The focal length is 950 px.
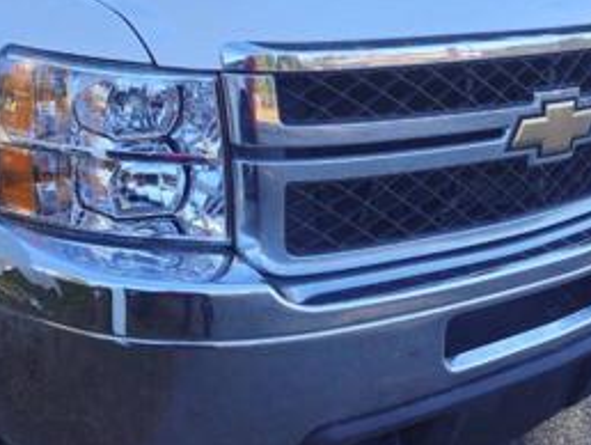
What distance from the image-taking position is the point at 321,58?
1.61 meters

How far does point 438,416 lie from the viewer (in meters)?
1.86

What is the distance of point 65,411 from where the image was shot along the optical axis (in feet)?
5.42

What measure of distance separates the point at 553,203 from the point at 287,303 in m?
0.78

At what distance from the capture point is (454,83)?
1.81 meters

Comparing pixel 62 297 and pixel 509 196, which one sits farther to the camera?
pixel 509 196

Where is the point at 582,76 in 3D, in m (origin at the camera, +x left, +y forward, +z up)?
(-0.61, 2.08, 0.32)

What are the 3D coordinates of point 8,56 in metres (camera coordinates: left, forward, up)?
(0.52, 1.65, 0.30)

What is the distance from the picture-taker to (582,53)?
2.07 meters

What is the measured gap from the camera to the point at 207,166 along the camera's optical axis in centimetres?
159

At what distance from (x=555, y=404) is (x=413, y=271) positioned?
610 millimetres

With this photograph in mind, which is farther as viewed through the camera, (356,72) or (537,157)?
(537,157)

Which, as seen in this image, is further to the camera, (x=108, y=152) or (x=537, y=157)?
(x=537, y=157)

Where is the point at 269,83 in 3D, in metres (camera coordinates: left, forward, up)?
(0.04, 1.58, 0.23)

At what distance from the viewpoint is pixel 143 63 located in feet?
5.13

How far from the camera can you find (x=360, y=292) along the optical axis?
1.69 meters

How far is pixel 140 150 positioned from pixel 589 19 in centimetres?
109

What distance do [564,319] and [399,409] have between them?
0.53 metres

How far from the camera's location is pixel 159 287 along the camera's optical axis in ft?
5.03

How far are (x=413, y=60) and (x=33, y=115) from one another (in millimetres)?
685

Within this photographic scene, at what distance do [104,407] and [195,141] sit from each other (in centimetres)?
47
